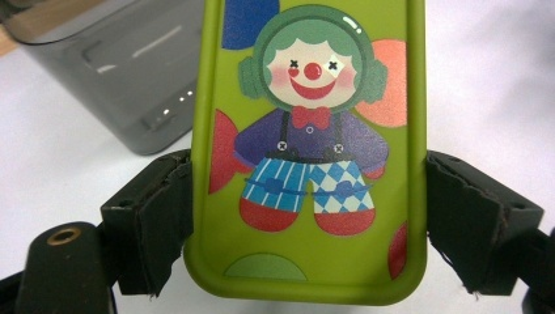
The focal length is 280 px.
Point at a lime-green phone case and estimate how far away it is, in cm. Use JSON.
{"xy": [309, 131], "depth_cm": 8.8}
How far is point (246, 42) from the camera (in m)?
0.09
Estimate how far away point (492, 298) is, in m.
0.15
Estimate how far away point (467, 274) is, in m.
0.07
